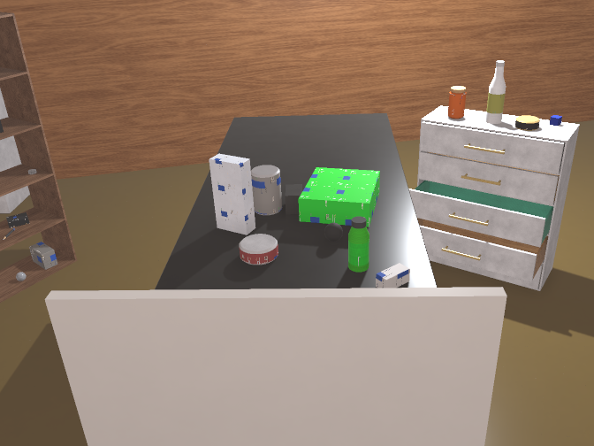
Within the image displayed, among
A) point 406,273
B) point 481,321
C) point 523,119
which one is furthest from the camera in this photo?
point 523,119

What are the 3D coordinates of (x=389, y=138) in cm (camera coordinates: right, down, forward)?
(30.5, -27.9, 193.1)

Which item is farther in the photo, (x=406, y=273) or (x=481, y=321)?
(x=406, y=273)

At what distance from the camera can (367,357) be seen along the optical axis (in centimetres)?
78.7

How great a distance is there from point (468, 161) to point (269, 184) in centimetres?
114.1

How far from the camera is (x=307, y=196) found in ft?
4.63

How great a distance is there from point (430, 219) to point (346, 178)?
0.97 meters

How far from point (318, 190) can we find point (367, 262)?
0.29m

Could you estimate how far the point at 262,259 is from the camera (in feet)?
4.12

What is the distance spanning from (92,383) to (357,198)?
2.508 ft

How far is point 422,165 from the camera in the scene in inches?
94.83

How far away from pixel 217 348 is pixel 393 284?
47.4cm

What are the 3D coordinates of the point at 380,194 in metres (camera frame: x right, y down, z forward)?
(0.222, -0.076, 1.555)

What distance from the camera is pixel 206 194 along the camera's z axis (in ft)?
5.26

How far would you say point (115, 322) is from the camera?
779 millimetres

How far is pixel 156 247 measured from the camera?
280.7cm

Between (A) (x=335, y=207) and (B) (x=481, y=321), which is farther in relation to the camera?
(A) (x=335, y=207)

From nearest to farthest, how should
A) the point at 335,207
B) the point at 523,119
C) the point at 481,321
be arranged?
the point at 481,321
the point at 335,207
the point at 523,119

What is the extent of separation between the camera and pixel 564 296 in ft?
7.59

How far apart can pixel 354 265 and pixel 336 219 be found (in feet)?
0.70

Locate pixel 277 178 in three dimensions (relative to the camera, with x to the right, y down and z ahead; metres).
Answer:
(-0.049, -0.110, 1.438)

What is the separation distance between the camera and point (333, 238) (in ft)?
4.33

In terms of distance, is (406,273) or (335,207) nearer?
(406,273)
